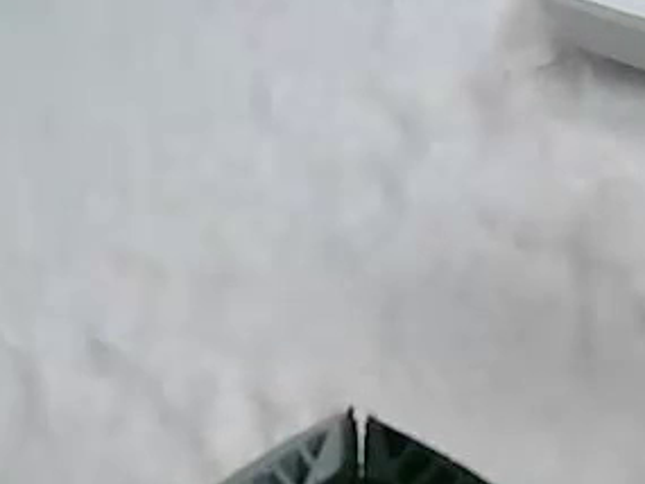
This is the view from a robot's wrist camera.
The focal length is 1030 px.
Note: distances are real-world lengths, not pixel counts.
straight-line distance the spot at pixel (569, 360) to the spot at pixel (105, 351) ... 103 mm.
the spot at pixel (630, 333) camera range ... 193 mm.
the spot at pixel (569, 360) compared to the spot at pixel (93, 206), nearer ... The spot at pixel (569, 360).
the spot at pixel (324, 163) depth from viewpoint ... 229 mm.
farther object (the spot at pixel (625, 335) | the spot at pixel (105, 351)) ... The spot at pixel (105, 351).
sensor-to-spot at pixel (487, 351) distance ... 201 mm.
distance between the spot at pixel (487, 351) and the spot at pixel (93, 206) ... 102 mm.
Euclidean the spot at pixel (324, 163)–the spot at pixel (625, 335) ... 77 mm.
